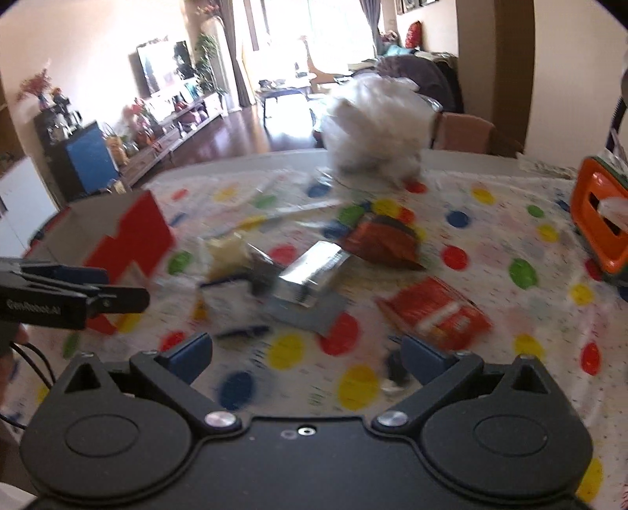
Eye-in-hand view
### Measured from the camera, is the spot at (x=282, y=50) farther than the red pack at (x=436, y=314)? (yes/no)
yes

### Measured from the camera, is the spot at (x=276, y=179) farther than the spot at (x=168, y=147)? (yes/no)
no

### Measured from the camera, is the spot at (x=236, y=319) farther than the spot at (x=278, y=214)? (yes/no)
no

